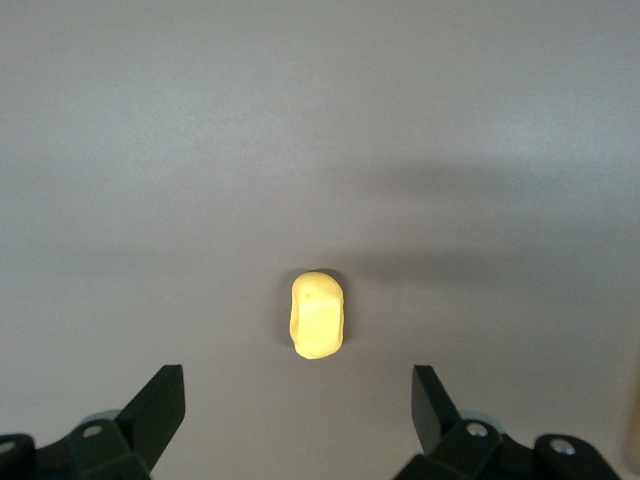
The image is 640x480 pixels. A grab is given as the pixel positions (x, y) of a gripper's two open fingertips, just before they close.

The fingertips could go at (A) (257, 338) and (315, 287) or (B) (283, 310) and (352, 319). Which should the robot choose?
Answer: B

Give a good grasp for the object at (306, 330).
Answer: [[282, 310], [353, 313]]

